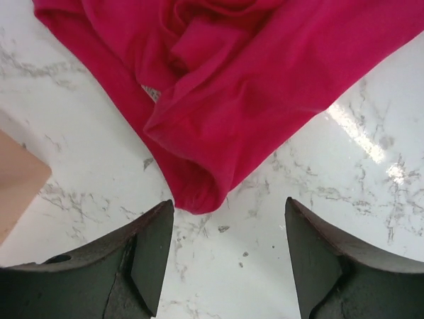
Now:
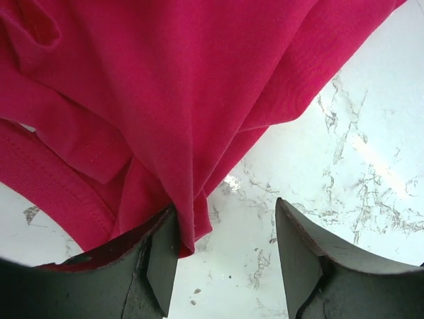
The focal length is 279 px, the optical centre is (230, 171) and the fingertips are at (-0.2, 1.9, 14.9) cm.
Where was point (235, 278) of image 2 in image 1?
[278, 250]
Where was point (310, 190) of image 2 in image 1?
[344, 178]
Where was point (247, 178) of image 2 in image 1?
[292, 160]
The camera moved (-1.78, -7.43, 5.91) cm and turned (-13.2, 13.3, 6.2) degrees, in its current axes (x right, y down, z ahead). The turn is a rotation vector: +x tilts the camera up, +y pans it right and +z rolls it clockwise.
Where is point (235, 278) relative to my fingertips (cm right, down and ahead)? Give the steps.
Same point in image 1: (278, 250)
Lens distortion: small
Without the rotation = (278, 250) rotated by (13.2, -13.3, -6.2) degrees = (216, 181)
Disparity in y = 181 - 278 = -97 px
Pixels from centre = 181 - 171 = 10 px
Depth = (focal length * move down - pixels from centre * move ahead) / disparity = (279 * (-7.43) - 10 * 5.91) / (-97) = (-2072.97 - 59.1) / (-97) = -2132.07 / (-97) = 22.0 cm
Right of the camera = (x - centre x) * depth / focal length = (235 - 230) * 22.0 / 279 = 0.4 cm
Down from the camera = (y - centre y) * depth / focal length = (278 - 171) * 22.0 / 279 = 8.4 cm
From the fingertips = (right, down, depth) - fingertips = (0.4, 8.4, 22.0) - (-0.2, 1.9, 14.9) = (0.6, 6.5, 7.1) cm
Is that point where the fingertips would close? no
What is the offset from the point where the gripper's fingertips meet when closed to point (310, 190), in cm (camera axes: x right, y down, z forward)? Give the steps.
Same point in image 1: (344, 178)
Lens distortion: small
Without the rotation = (344, 178) rotated by (13.2, -13.3, -6.2) degrees = (272, 106)
Disparity in y = 106 - 190 = -84 px
Pixels from centre = 106 - 171 = -65 px
Depth = (focal length * move down - pixels from centre * move ahead) / disparity = (279 * (-7.43) - (-65) * 5.91) / (-84) = (-2072.97 - (-384.15)) / (-84) = -1688.82 / (-84) = 20.1 cm
Right of the camera = (x - centre x) * depth / focal length = (310 - 230) * 20.1 / 279 = 5.8 cm
Down from the camera = (y - centre y) * depth / focal length = (190 - 171) * 20.1 / 279 = 1.4 cm
From the fingertips = (right, down, depth) - fingertips = (5.8, 1.4, 20.1) - (-0.2, 1.9, 14.9) = (6.0, -0.5, 5.2) cm
Is that point where the fingertips would close? no
